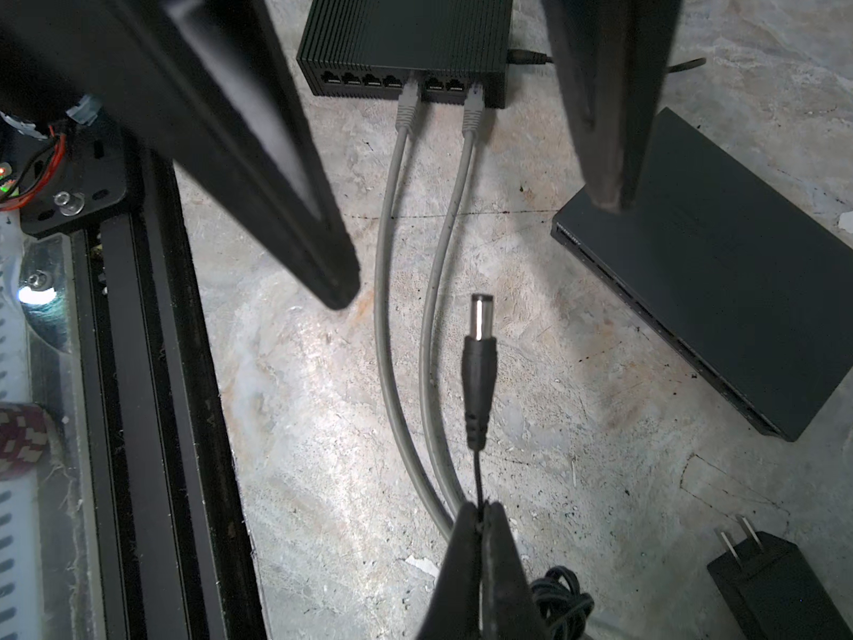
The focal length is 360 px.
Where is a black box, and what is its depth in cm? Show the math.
Pixel: (370, 43)
Edges: (302, 40), (506, 54)
Apparent size = sqrt((506 - 302)^2 + (54 - 40)^2) = 204 px
Physical size: about 13.9 cm
Distance from the camera = focal length * physical size / apparent size = 360 * 13.9 / 204 = 24.5 cm
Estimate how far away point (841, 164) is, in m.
0.237
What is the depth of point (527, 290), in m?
0.221
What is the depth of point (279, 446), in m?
0.203
